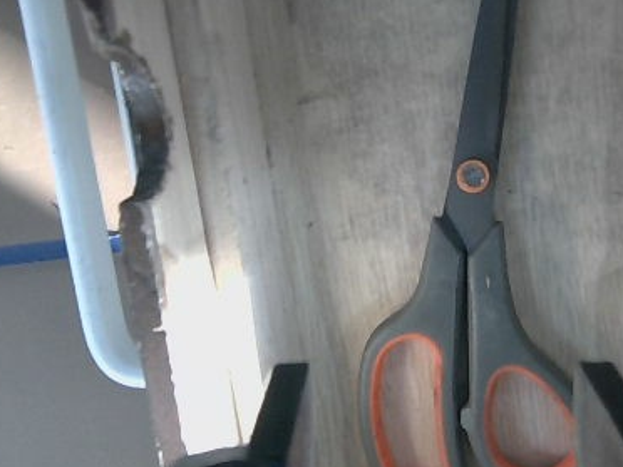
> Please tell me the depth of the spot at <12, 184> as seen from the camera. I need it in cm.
40.0 cm
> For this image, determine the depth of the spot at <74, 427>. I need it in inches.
16.6 in
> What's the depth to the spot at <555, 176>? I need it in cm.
23.9 cm
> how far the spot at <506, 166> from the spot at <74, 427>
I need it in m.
0.283 m
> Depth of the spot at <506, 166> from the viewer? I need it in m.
0.242 m
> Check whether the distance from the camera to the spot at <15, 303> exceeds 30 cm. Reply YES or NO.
YES
